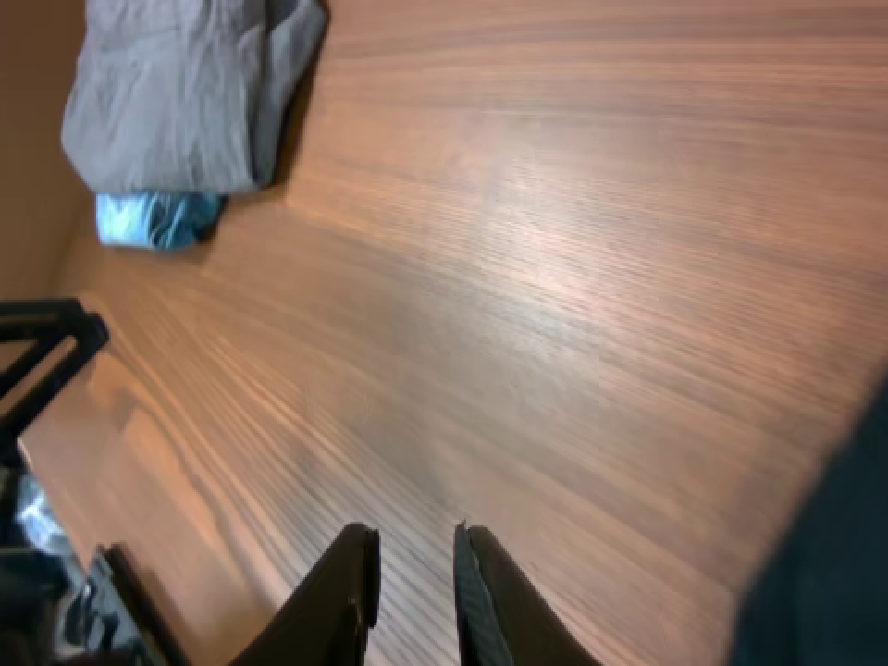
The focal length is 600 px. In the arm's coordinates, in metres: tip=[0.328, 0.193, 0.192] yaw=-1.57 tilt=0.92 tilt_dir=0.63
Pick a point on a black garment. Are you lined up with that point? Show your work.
Black garment: pixel (885, 589)
Where the gripper would land if lowered vertically: (715, 521)
Gap right in the image ~ 0.053 m
Gap up in the image ~ -0.021 m
Image right, in the arm's axes = (cos(yaw), sin(yaw)) = (cos(-1.57), sin(-1.57)) = (0.001, -1.000)
Image up, in the arm's axes = (-sin(yaw), cos(yaw)) = (1.000, 0.001)
Move = gap right * image right + gap up * image up = 0.053 * (0.001, -1.000) + (-0.021) * (1.000, 0.001) = (-0.021, -0.053) m
Target = tip + move = (0.328, 0.193) + (-0.021, -0.053) = (0.307, 0.140) m
Distance to move = sqrt((-0.021)**2 + (-0.053)**2) = 0.057 m
Lined up (within 0.02 m)? 0.057 >= 0.02, so no
